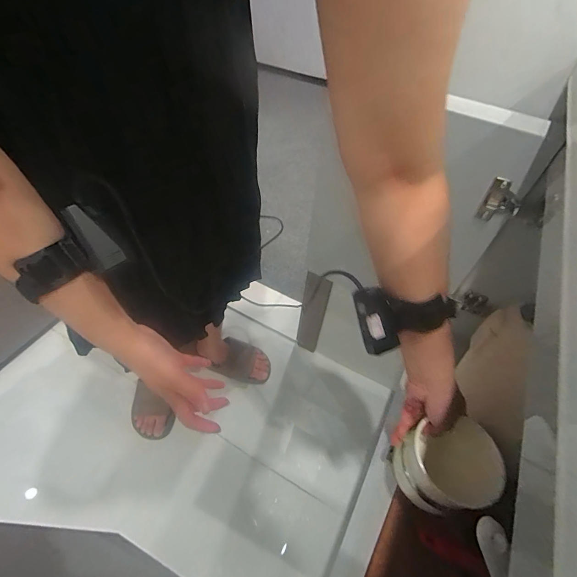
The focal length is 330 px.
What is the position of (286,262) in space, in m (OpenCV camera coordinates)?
(-0.006, -0.101, 1.291)

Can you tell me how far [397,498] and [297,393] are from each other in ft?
1.637

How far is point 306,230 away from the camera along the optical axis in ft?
4.699

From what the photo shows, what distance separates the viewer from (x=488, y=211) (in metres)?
0.456

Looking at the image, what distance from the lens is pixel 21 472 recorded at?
78.4cm

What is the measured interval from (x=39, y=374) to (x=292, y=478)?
2.405ft

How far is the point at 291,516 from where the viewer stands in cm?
76.8

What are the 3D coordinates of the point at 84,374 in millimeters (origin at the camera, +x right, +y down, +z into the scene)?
(-568, 239, 924)

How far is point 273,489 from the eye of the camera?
793 millimetres

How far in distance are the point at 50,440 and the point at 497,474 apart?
0.962 metres

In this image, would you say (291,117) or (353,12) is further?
(291,117)

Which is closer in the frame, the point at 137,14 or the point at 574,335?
the point at 574,335

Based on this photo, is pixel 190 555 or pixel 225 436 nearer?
pixel 190 555

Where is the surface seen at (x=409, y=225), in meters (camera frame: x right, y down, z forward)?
(0.112, -0.058, 0.308)

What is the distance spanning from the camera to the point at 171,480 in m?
0.800

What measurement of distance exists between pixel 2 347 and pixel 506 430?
111.8 centimetres

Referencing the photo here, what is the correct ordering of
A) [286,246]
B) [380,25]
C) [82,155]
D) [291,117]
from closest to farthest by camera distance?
[380,25], [82,155], [286,246], [291,117]

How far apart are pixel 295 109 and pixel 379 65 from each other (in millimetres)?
2004

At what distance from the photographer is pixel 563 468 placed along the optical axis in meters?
0.115

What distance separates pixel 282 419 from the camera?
35.34 inches

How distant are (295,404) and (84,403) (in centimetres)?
56.9

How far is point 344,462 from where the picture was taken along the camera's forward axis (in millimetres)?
840

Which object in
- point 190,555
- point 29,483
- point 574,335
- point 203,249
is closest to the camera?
point 574,335
